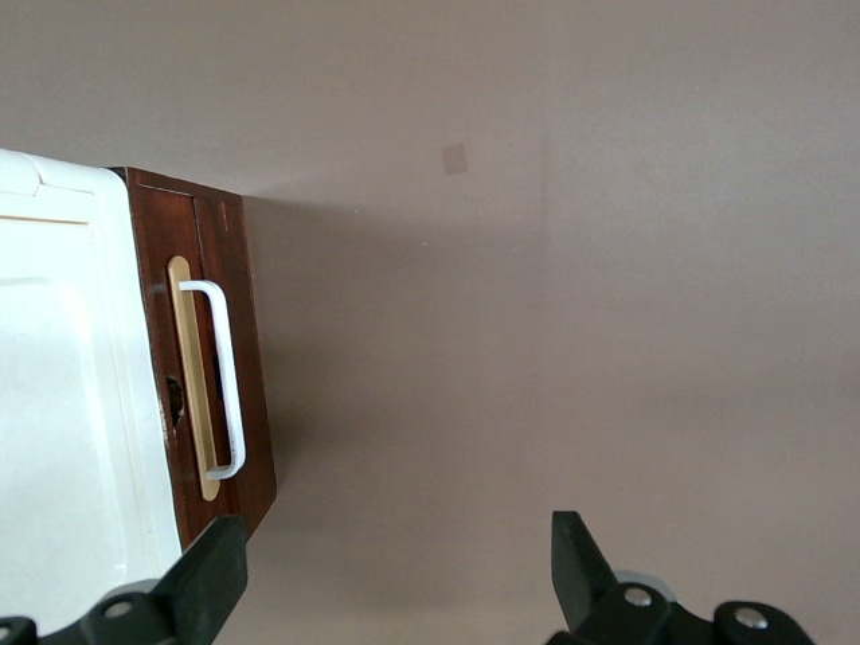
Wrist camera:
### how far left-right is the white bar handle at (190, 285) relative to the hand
181mm to the left, more or less.

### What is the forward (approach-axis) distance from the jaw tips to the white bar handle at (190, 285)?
263mm more.

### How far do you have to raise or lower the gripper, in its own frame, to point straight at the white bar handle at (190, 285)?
Go 45mm up.

